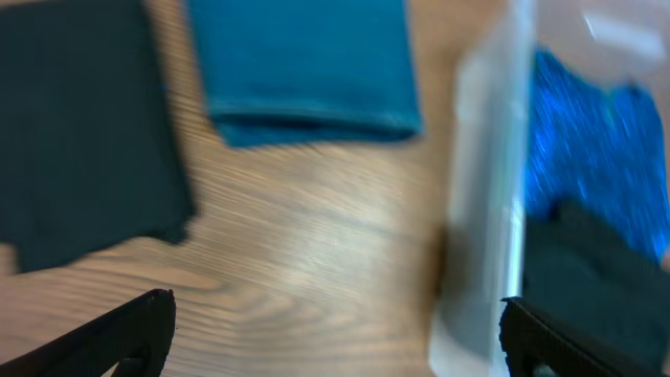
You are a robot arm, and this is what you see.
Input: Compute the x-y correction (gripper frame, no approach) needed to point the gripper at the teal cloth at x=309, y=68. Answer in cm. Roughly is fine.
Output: left: 2 centimetres, then up: 4 centimetres
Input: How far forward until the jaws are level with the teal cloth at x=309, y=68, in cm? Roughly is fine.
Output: 25 centimetres
